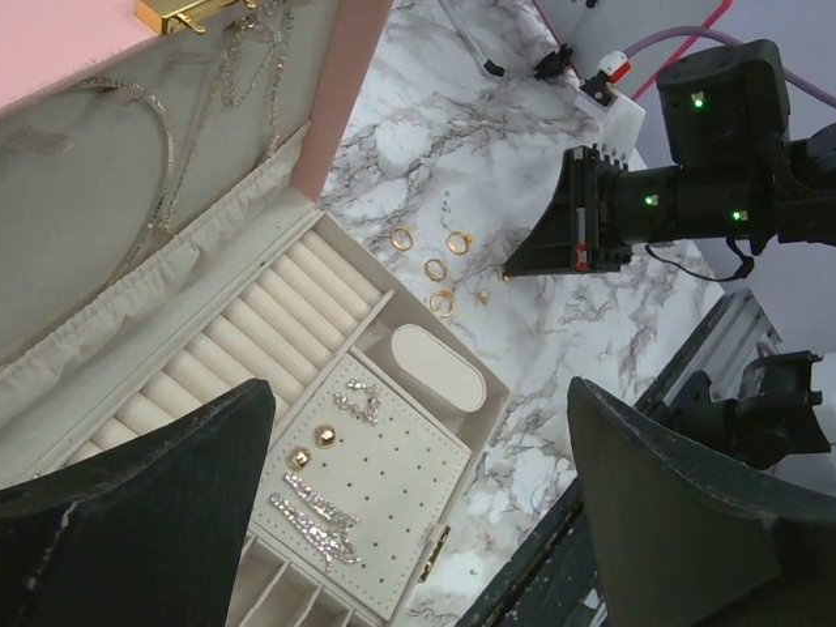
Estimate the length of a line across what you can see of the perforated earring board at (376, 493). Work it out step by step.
True span ~ 9.4 cm
Edges: (284, 431), (430, 529)
Apparent span = sqrt((430 - 284)**2 + (529 - 431)**2) = 176 px
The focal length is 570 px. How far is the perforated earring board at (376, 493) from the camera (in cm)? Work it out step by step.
Depth = focal length * true span / apparent span = 570 * 9.4 / 176 = 30.4 cm
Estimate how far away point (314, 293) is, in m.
0.325
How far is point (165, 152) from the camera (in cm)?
19.2
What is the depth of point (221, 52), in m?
0.180
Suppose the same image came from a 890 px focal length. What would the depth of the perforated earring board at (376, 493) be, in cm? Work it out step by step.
Depth = focal length * true span / apparent span = 890 * 9.4 / 176 = 47.5 cm
